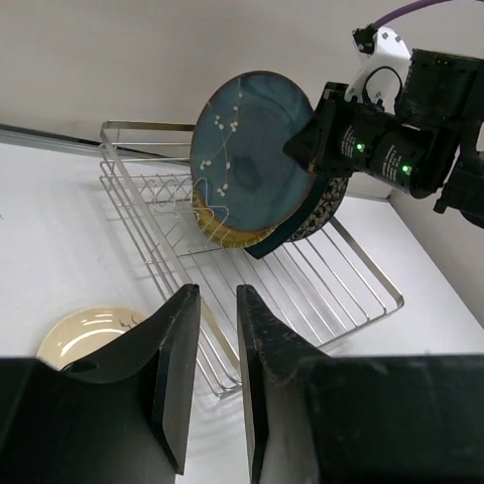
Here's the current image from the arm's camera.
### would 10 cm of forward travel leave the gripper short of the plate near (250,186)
yes

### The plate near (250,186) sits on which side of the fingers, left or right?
right

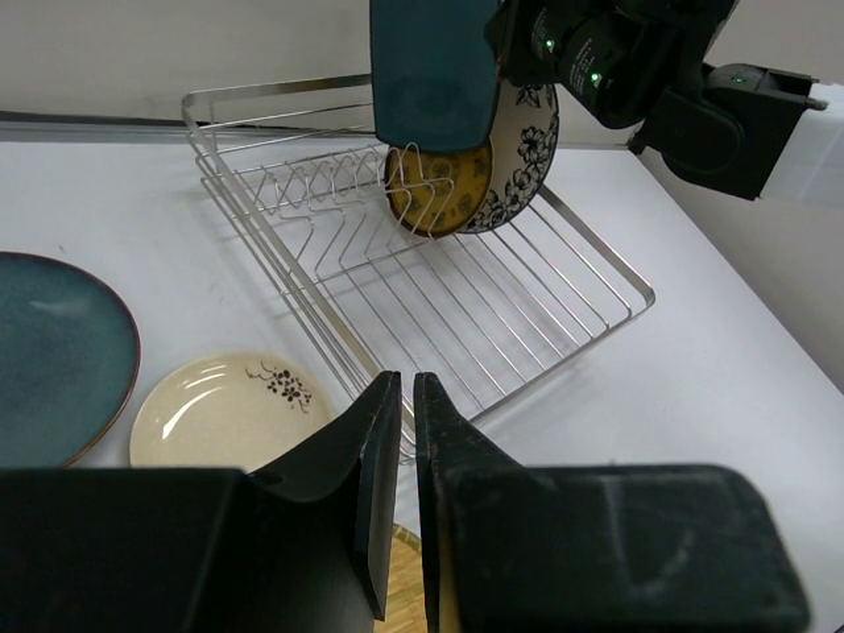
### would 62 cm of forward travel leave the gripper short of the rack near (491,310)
no

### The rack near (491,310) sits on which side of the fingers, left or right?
right

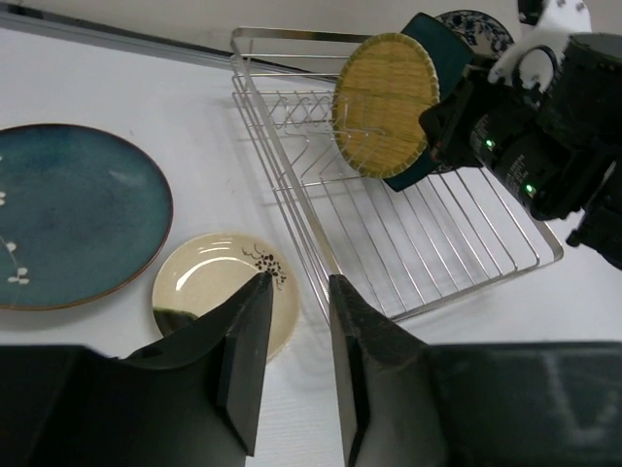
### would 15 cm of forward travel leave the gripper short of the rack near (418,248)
yes

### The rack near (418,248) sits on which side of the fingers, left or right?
right

